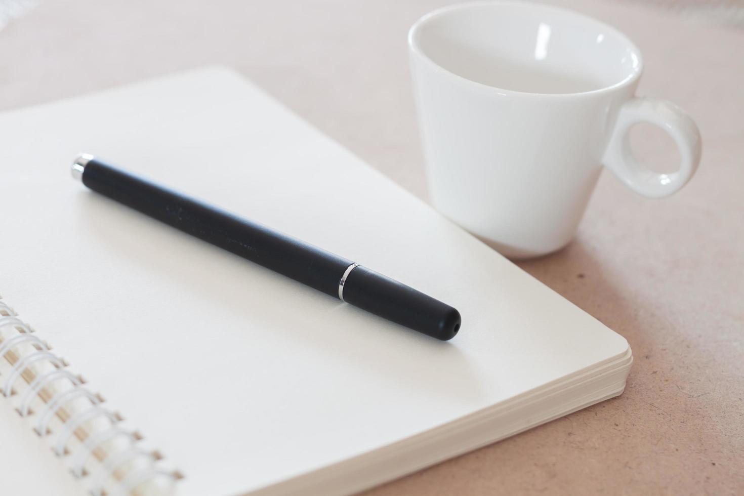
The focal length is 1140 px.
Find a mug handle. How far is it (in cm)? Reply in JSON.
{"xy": [667, 123], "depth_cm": 35.8}
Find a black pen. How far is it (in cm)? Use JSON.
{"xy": [275, 249], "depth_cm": 35.7}
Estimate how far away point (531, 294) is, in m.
0.357
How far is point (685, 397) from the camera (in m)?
0.344
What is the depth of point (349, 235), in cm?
37.9
